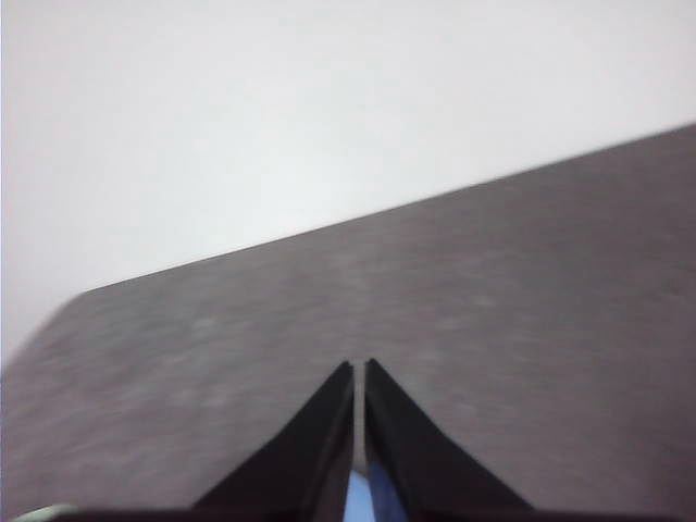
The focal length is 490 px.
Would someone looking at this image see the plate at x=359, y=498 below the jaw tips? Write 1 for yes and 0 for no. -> 1
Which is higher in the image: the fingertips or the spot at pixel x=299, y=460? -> the fingertips
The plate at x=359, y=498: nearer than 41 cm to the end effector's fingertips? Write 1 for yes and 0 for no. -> 1
